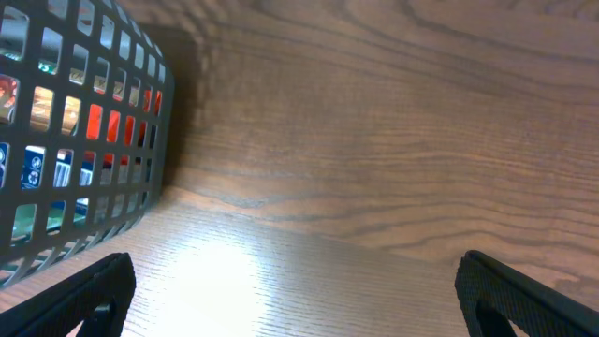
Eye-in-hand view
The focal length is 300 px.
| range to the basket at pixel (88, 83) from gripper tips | 21.5cm |
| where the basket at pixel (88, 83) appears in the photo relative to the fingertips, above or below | above |
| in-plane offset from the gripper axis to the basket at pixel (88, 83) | left: 15.1cm, up: 3.6cm |
